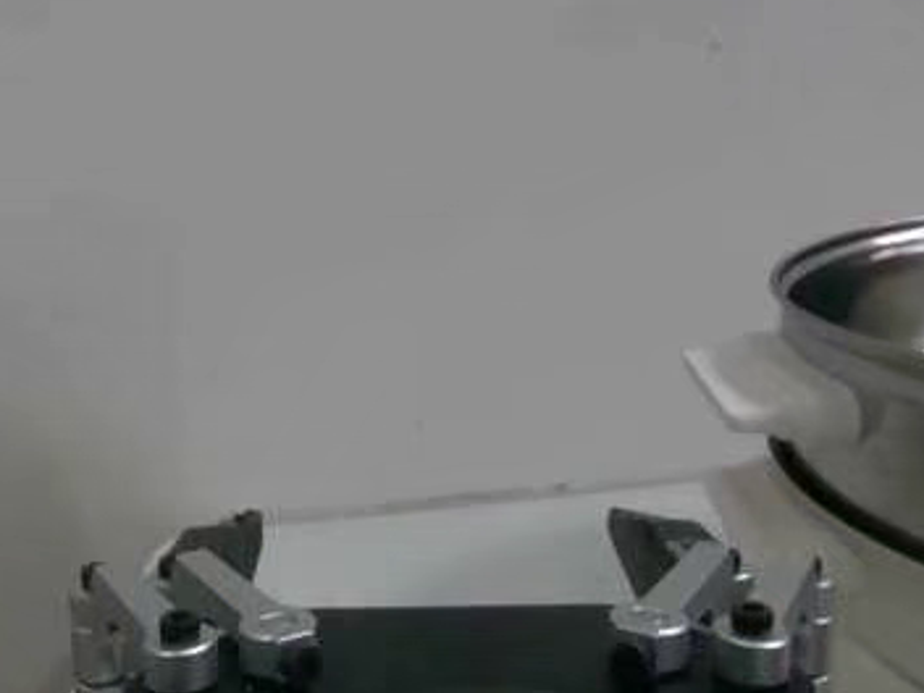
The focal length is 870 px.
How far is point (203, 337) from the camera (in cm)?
66.0
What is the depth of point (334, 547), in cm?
64.2
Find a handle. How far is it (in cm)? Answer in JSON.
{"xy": [773, 397], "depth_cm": 31.4}
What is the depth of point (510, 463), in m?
0.679
